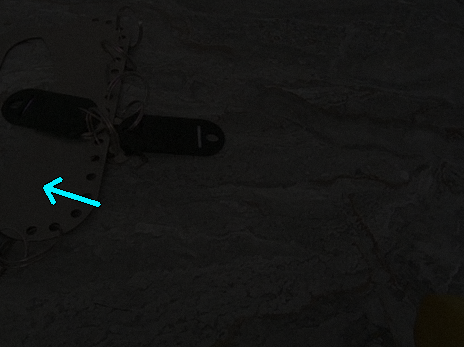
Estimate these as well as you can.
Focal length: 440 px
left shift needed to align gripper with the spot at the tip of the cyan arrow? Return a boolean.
true
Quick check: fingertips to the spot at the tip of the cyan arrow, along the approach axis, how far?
roughly 3.6 inches
